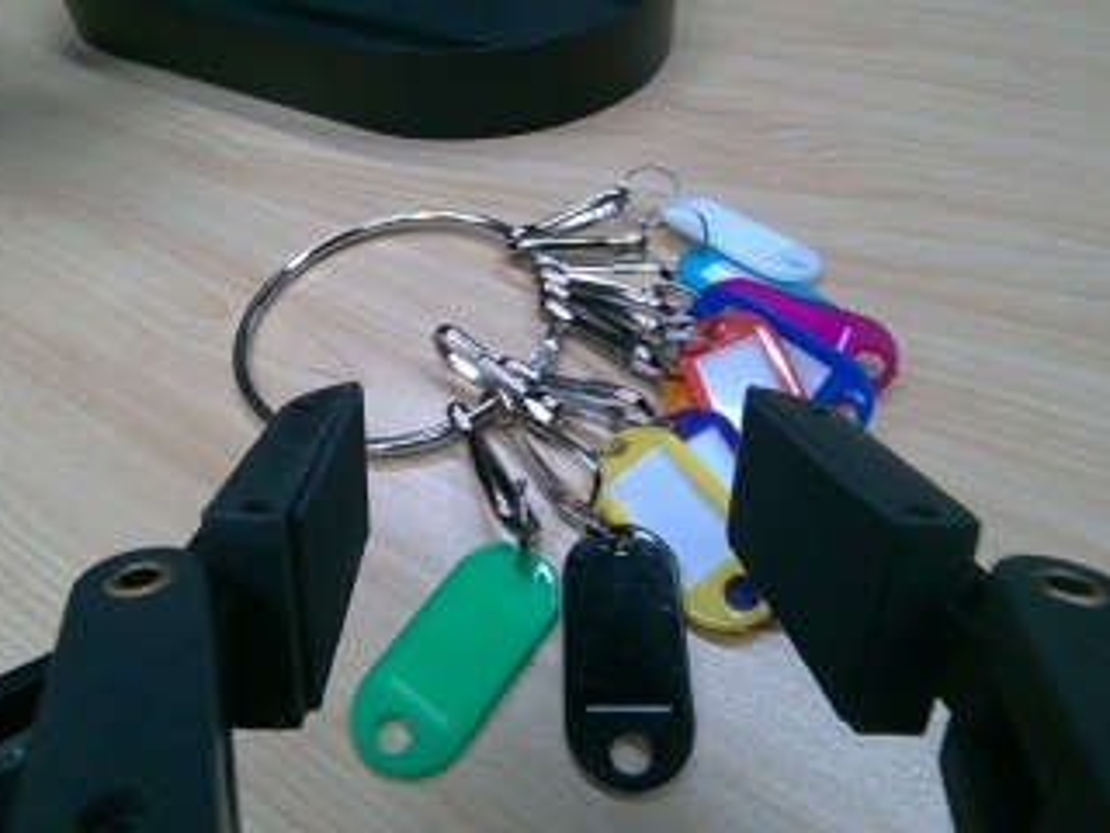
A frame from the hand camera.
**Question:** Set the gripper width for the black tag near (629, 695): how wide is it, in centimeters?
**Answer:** Approximately 2.0 cm.

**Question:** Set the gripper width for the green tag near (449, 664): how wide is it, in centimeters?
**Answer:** Approximately 2.1 cm.

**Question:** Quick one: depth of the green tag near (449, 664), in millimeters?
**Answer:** Around 133 mm.

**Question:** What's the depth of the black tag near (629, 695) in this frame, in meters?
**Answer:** It's 0.126 m away.

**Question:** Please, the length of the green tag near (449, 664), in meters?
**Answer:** It comes to about 0.044 m.

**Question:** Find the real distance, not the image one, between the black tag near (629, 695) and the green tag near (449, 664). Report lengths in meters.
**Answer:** It comes to 0.031 m.

